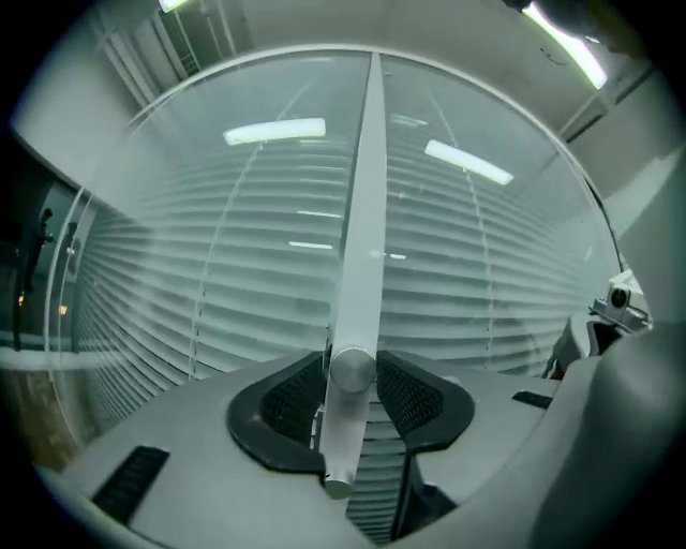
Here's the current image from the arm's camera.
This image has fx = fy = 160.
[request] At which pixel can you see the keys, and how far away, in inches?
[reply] I can't find the keys in this picture.
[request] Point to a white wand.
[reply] x=364, y=213
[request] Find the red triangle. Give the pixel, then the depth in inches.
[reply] I can't answer that: there isn't a red triangle in the photo.
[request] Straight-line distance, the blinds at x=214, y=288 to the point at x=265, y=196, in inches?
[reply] 5.4 inches
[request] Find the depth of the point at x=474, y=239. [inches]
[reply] 7.8 inches
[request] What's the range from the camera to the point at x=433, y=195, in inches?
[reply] 8.4 inches
